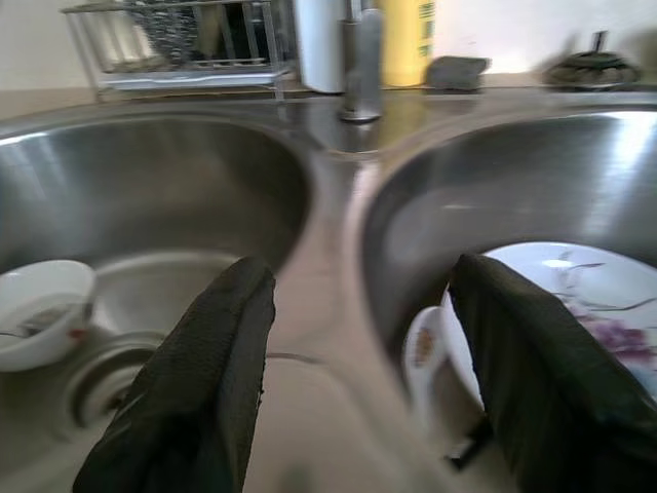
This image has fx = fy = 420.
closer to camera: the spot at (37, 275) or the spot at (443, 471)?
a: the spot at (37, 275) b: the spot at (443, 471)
b
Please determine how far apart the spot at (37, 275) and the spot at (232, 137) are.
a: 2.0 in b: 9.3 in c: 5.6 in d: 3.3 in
b
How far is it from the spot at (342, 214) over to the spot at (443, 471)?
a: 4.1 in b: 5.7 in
b
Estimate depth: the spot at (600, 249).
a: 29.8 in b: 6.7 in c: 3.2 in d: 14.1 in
d
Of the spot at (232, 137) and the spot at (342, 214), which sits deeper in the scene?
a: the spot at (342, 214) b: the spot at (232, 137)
b
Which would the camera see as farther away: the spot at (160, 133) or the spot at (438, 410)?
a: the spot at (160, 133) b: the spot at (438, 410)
a
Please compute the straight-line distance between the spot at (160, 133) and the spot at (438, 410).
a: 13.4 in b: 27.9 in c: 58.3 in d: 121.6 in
a
